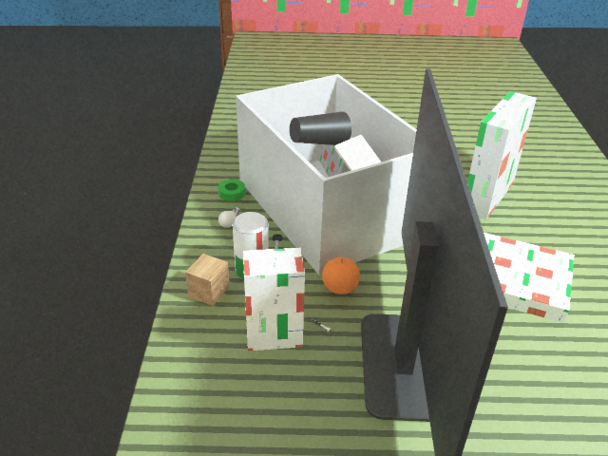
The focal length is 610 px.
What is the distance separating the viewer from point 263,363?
3.355 feet

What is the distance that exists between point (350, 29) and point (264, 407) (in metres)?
1.671

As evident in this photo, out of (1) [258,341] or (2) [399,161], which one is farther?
(2) [399,161]

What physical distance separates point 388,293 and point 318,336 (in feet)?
0.577

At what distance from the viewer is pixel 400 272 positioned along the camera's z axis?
1213 mm

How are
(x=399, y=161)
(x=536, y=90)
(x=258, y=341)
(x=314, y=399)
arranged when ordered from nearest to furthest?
(x=314, y=399) < (x=258, y=341) < (x=399, y=161) < (x=536, y=90)

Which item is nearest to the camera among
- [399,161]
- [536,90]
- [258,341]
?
[258,341]

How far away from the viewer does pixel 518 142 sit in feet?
4.430

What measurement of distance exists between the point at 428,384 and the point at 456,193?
292mm

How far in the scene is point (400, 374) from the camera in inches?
39.27

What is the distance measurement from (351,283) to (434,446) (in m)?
0.370

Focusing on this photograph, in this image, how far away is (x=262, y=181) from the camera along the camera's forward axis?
1.332m

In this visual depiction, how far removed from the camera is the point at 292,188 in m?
1.199

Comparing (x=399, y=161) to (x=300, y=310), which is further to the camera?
(x=399, y=161)

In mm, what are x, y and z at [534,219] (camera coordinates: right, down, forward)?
(512, -18, 1363)

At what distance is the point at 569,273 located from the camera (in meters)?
1.171

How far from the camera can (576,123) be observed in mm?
1738

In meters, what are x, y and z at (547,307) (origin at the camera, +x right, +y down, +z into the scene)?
(0.439, 0.143, 1.106)

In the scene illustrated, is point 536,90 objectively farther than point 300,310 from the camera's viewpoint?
Yes

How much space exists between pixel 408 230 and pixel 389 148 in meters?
0.265

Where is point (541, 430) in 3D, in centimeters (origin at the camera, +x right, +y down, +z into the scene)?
(36.0, 30.8, 93.1)

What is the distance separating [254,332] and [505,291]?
0.471 m

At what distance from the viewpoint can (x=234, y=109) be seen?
1759 mm
